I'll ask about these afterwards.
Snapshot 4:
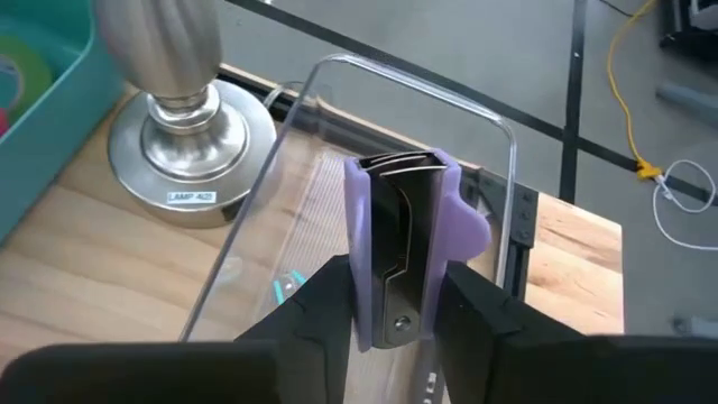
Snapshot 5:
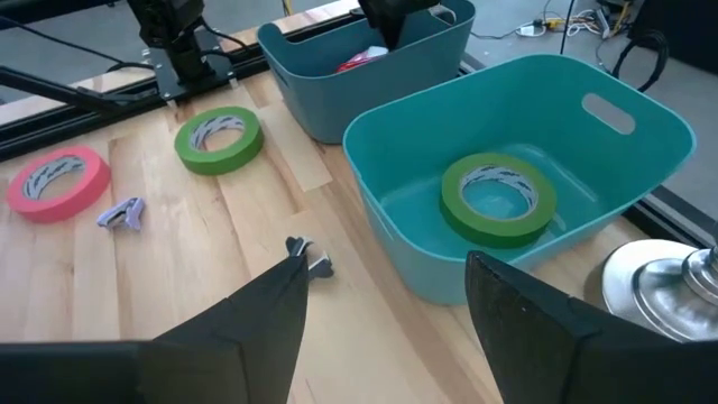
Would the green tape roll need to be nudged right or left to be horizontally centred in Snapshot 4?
right
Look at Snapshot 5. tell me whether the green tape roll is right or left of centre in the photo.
right
